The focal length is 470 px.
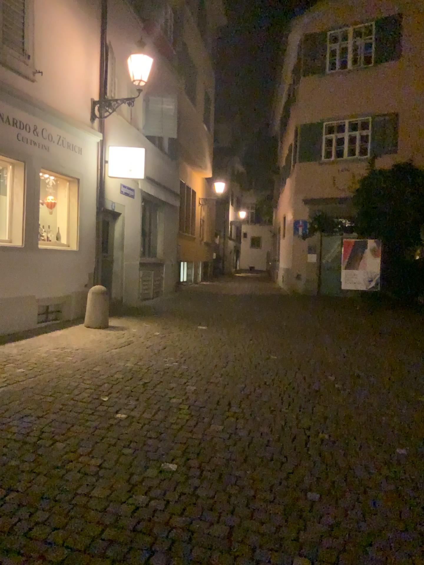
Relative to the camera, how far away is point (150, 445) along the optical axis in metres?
3.44

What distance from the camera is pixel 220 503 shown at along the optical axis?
108 inches

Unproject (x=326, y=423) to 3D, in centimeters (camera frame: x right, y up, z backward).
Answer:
(103, -131, -414)

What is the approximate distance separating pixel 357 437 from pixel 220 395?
1379 millimetres

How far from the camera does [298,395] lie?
4867 mm

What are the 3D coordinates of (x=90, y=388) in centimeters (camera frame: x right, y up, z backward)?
(-118, -109, -454)

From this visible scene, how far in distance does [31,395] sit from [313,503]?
105 inches

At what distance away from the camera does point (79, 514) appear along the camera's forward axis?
2.54 metres

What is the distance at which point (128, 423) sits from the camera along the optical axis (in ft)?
12.5

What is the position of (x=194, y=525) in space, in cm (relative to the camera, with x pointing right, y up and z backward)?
(-9, -135, -251)

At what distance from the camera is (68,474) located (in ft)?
9.66

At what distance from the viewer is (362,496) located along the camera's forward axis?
2.95 metres

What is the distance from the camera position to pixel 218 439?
12.0ft

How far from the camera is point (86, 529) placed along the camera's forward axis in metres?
2.42
